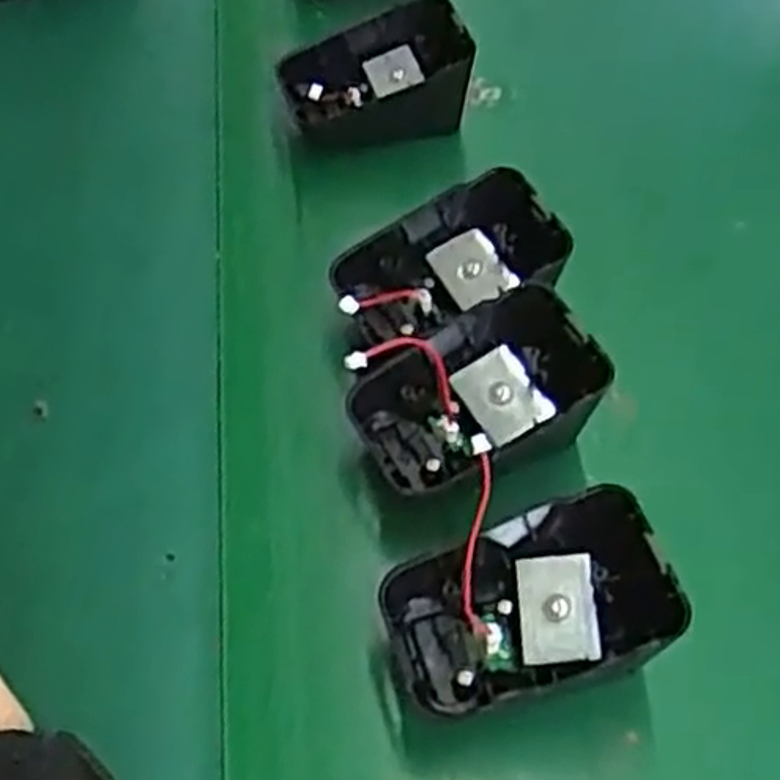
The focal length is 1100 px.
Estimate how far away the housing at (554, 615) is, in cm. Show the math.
Edge pixels: (392, 662), (673, 570)
Actual size: about 7.6 cm
Size in the image = sqrt((673 - 392)^2 + (662 - 570)^2) = 296 px
Distance from the camera = focal length * actual size / size in the image = 1100 * 7.6 / 296 = 28.2 cm
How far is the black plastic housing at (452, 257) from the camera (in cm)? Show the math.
Edge pixels: (338, 305), (560, 219)
Actual size: about 7.6 cm
Size in the image = sqrt((560 - 338)^2 + (305 - 219)^2) = 238 px
Distance from the camera = focal length * actual size / size in the image = 1100 * 7.6 / 238 = 35.1 cm
